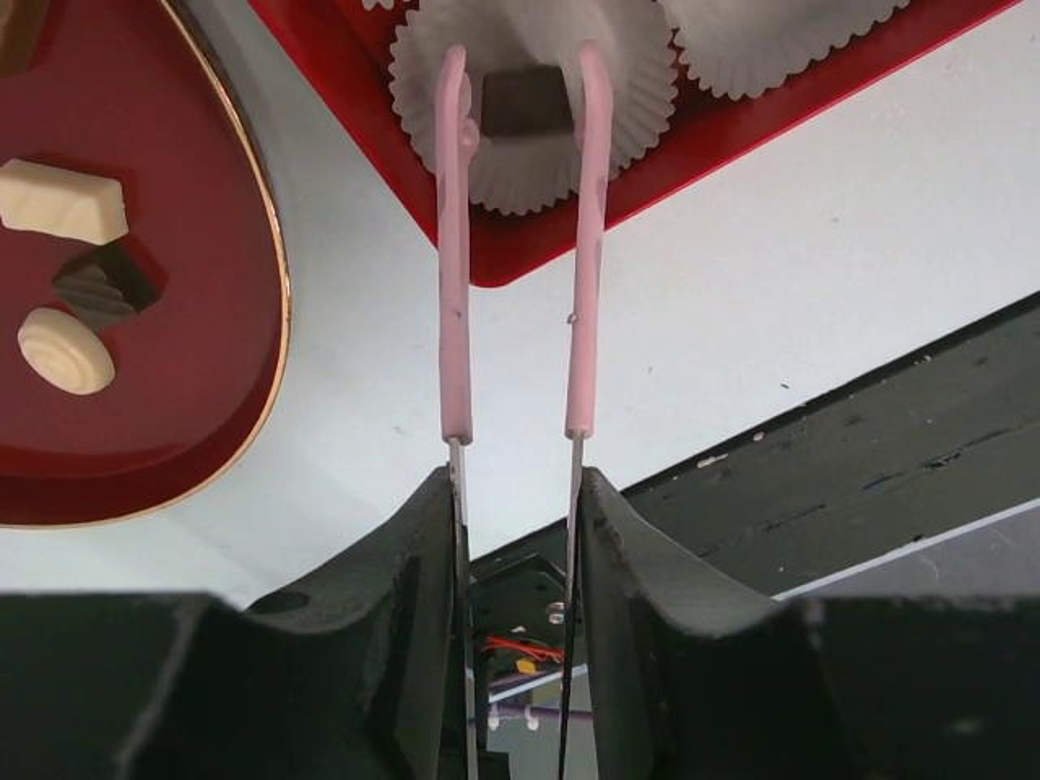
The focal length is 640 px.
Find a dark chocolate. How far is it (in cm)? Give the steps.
Position in the image: (103, 285)
Opposite edges: (75, 314), (133, 262)
Span in the image = sqrt((133 - 75)**2 + (314 - 262)**2) = 78 px
Actual span ~ 2.9 cm
Depth = focal length * actual span / span in the image = 640 * 2.9 / 78 = 23.8 cm
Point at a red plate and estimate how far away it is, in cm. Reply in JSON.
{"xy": [121, 98], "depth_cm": 20.8}
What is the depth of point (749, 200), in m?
0.232
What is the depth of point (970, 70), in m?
0.206
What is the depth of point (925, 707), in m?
0.030
